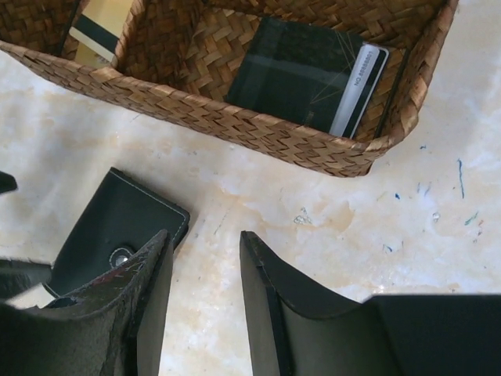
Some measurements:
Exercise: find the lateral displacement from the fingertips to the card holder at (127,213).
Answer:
Approximately 6.0 centimetres to the left.
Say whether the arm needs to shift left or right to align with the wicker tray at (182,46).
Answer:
I'd say left.
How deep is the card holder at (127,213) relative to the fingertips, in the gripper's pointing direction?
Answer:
Still 6.4 centimetres.
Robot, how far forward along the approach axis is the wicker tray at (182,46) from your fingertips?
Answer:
Approximately 16.1 centimetres.
